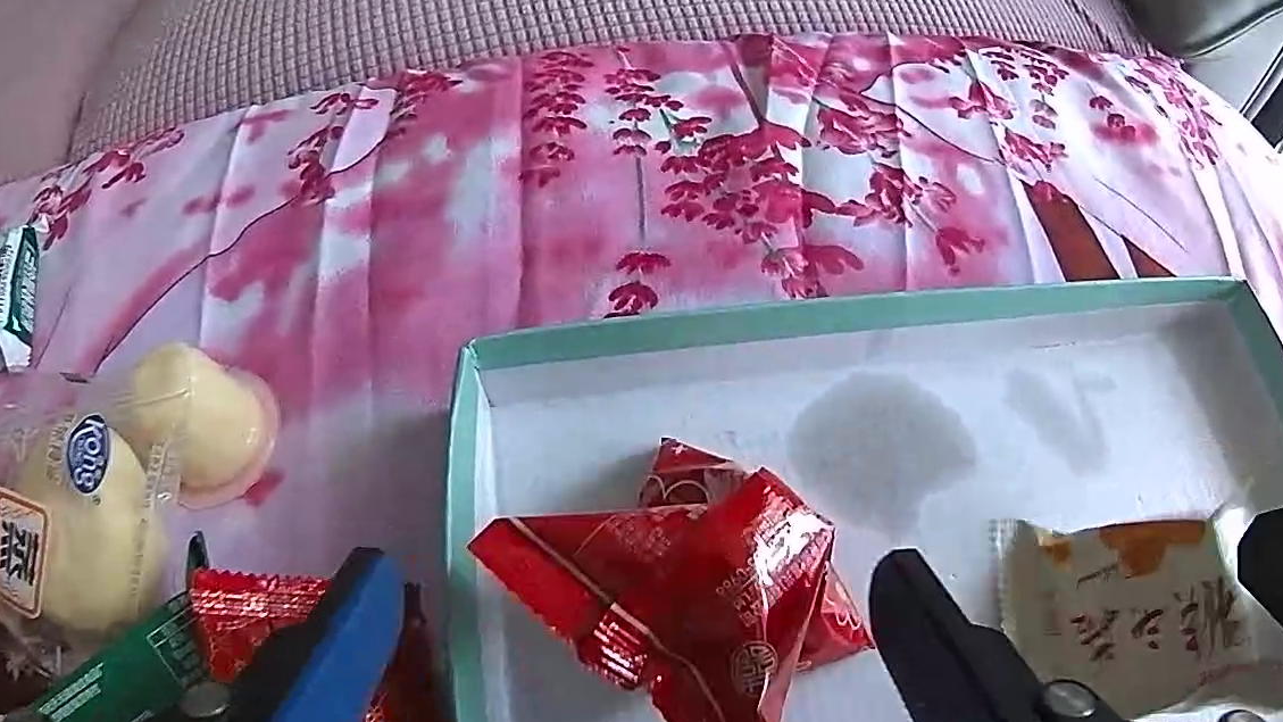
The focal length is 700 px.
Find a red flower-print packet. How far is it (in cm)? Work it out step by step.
Location: (688, 604)
Endpoints: (612, 682), (785, 485)
Apparent span = sqrt((785 - 612)**2 + (682 - 485)**2) = 262 px
Physical span ~ 4.9 cm
Distance from the camera = focal length * physical span / apparent span = 700 * 4.9 / 262 = 13.1 cm
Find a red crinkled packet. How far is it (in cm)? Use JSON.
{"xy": [826, 645], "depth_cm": 14.5}
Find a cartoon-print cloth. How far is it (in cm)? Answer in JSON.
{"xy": [327, 240], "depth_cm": 22.6}
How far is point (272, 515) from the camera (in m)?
0.176
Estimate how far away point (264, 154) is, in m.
0.252
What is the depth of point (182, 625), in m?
0.127
